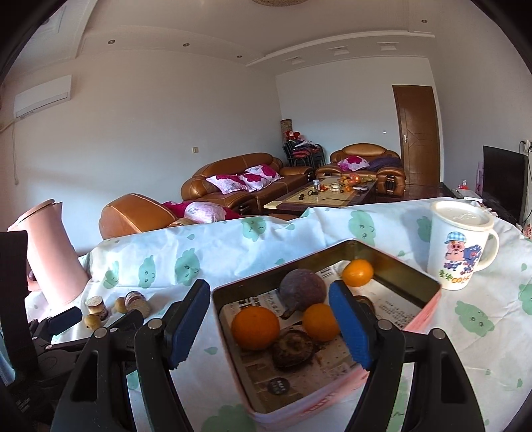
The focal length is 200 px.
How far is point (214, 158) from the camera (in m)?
2.959
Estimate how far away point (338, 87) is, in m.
3.329
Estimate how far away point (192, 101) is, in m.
2.455
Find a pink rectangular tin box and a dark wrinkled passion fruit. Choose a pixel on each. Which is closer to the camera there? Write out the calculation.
Pink rectangular tin box: pixel (429, 304), depth ≈ 12.4 cm
Dark wrinkled passion fruit: pixel (302, 289), depth ≈ 19.4 cm
Comparison: 12.4 < 19.4
Answer: pink rectangular tin box
